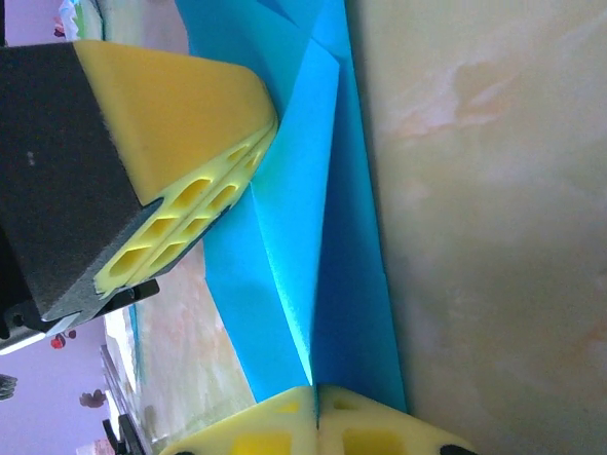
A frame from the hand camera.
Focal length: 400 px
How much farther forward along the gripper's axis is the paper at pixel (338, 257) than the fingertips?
1.0 cm
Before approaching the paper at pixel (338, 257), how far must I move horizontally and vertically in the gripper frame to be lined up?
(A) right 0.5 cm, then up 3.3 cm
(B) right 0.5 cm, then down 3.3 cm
A
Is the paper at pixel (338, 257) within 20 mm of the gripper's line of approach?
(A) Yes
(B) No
B
